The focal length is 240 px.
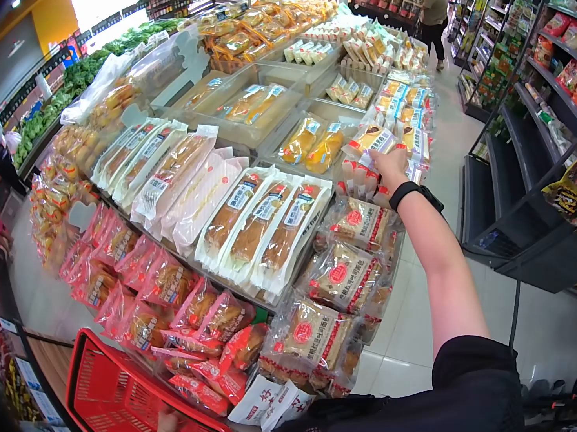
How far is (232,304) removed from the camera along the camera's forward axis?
0.480 meters

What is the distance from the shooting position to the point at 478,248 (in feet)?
3.741

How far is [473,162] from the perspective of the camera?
1.457 metres

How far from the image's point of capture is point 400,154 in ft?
1.475

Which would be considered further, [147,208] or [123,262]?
[123,262]

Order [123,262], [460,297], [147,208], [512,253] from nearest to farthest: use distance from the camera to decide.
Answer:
[460,297] → [147,208] → [123,262] → [512,253]

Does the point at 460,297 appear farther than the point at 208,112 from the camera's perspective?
No

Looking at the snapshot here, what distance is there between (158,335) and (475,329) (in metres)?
0.586

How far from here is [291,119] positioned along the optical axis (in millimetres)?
676

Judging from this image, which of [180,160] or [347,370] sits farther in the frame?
[180,160]

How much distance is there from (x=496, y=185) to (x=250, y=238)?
146.2 centimetres

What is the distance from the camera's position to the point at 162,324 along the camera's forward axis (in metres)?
0.462

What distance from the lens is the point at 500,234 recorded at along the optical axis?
962 mm

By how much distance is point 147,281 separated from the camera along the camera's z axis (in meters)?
0.461

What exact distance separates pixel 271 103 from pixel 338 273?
0.459 m

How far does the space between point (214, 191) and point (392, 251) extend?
0.416 m

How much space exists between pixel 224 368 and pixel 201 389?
72mm

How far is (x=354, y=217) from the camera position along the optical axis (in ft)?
1.591

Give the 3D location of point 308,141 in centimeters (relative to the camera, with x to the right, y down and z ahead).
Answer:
(5.3, -20.9, 65.2)

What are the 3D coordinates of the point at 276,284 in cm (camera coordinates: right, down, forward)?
(-2.2, 12.0, 41.2)

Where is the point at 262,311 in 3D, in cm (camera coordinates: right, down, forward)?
(-6.5, 22.1, 52.8)

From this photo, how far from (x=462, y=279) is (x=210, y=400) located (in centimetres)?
48.6

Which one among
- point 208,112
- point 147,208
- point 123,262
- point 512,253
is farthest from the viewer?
point 512,253
